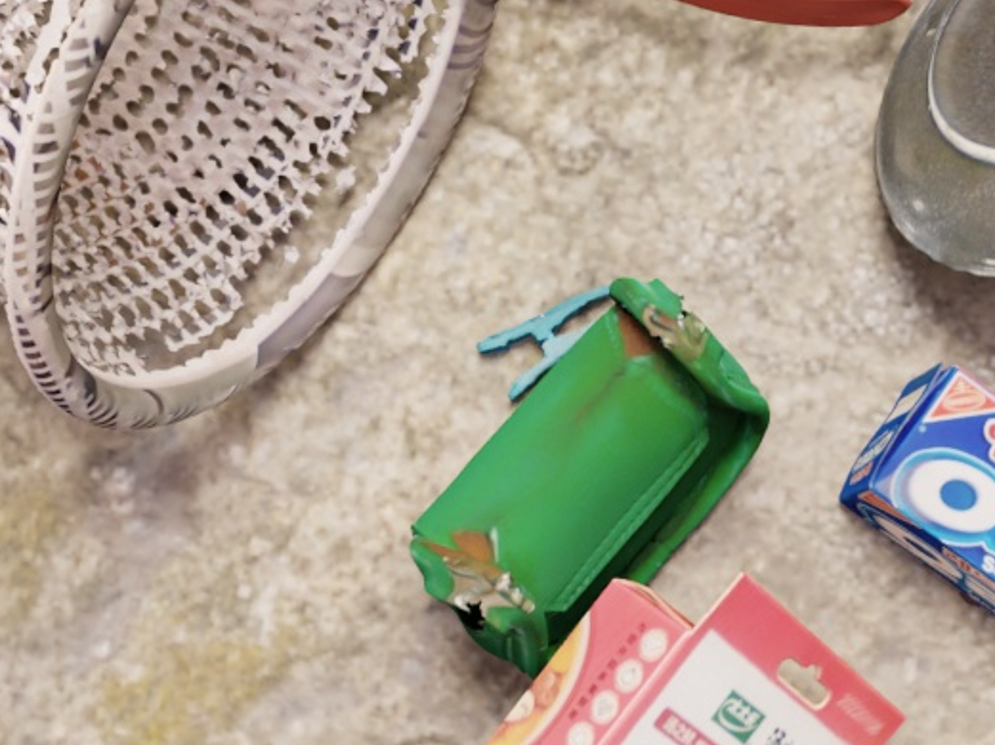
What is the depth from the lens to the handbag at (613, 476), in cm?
58.1
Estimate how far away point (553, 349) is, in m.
0.63
